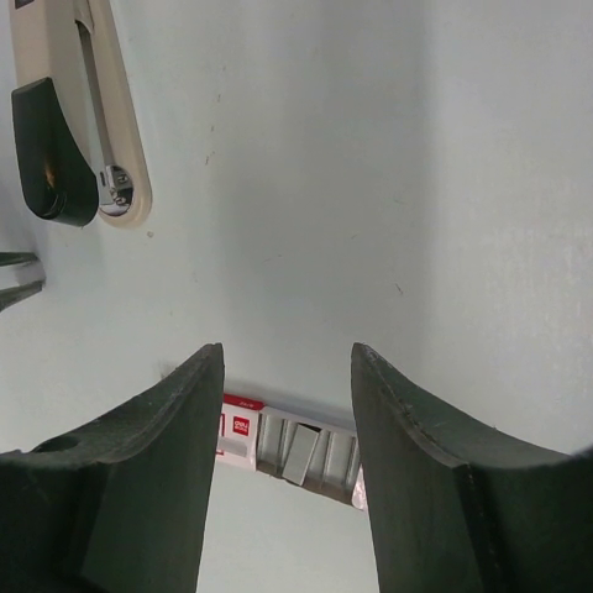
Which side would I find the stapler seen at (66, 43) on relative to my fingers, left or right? Left
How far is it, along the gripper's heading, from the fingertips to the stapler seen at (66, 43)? 16.1cm
